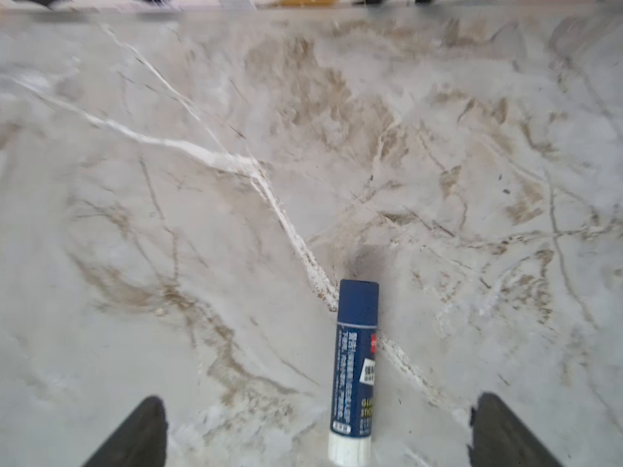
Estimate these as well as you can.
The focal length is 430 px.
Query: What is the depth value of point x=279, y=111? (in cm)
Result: Approximately 31.3 centimeters.
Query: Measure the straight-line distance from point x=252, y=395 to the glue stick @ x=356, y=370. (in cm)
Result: ~7.6 centimeters
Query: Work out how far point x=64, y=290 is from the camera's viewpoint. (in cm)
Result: About 32.0 centimeters.
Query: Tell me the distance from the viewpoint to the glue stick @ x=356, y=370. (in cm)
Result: I'd say 26.3 centimeters.
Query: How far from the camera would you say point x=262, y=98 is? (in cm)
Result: Approximately 31.6 centimeters.
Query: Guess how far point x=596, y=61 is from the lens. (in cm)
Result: I'd say 28.5 centimeters.
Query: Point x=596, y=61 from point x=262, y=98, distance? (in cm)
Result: Estimated: 24.2 centimeters.
